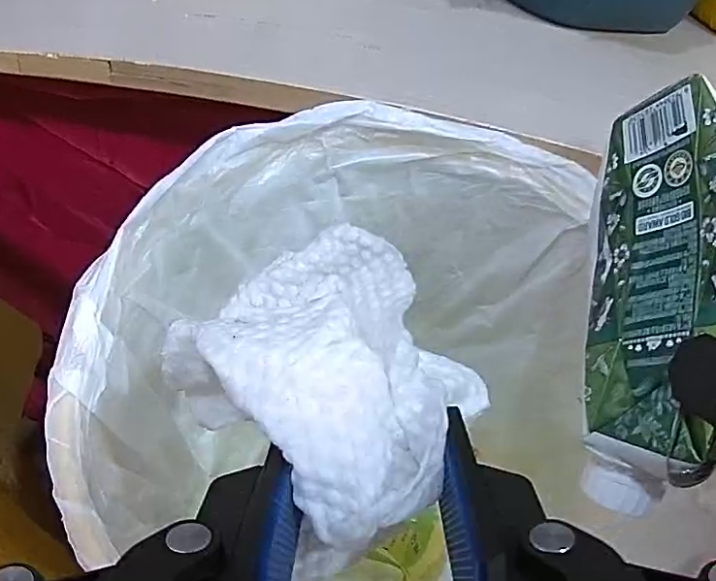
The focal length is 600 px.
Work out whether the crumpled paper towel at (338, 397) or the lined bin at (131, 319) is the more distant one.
The lined bin
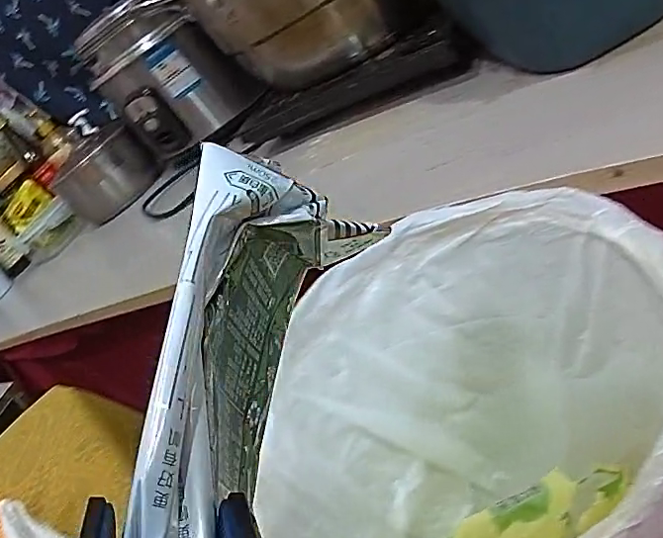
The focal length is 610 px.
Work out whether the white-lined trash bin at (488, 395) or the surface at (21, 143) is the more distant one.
The surface at (21, 143)
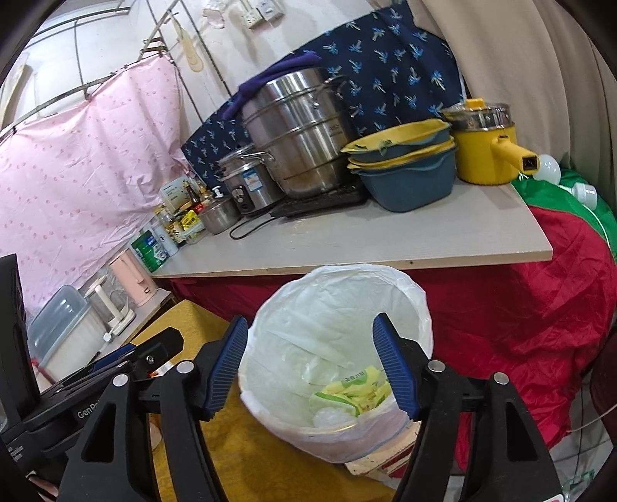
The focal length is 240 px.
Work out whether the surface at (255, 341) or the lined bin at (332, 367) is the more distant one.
The lined bin at (332, 367)
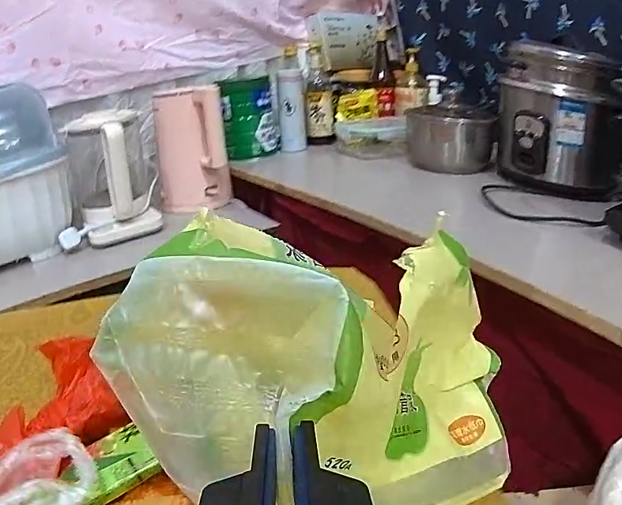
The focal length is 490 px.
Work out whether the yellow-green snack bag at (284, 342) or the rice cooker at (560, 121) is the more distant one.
The rice cooker
